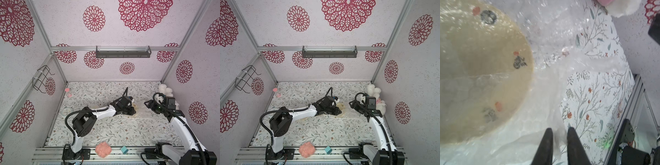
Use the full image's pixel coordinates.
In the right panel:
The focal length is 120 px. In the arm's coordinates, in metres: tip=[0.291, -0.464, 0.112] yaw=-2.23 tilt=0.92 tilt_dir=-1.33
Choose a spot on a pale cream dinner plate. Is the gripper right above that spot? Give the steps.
Pale cream dinner plate: pixel (473, 63)
Spot straight below the gripper: (519, 115)
Gap right in the picture ~ -0.060 m
Gap up in the picture ~ 0.061 m
Picture right, in the arm's axes = (cos(yaw), sin(yaw)) = (cos(-2.23), sin(-2.23)) = (-0.612, -0.790)
Picture up, in the arm's axes = (-sin(yaw), cos(yaw)) = (0.790, -0.612)
Move = gap right * picture right + gap up * picture up = -0.060 * (-0.612, -0.790) + 0.061 * (0.790, -0.612) = (0.085, 0.010) m
Goal = tip + move = (0.291, -0.464) + (0.085, 0.010) = (0.376, -0.454) m
Distance to move = sqrt(0.085**2 + 0.010**2) = 0.086 m
Lined up (within 0.02 m)? 0.086 >= 0.02, so no
